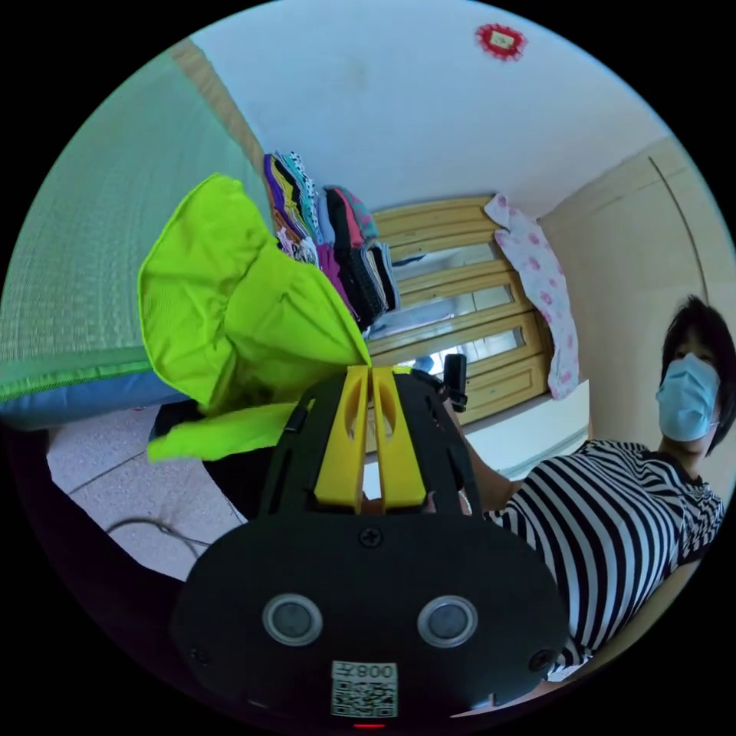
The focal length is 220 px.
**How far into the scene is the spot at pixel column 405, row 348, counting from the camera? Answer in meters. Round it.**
1.7

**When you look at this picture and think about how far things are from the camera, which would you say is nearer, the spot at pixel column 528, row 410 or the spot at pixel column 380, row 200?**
spot at pixel column 380, row 200

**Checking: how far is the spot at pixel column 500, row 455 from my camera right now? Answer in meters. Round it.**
1.7

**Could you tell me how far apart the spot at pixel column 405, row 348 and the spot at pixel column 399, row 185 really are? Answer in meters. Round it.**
1.3

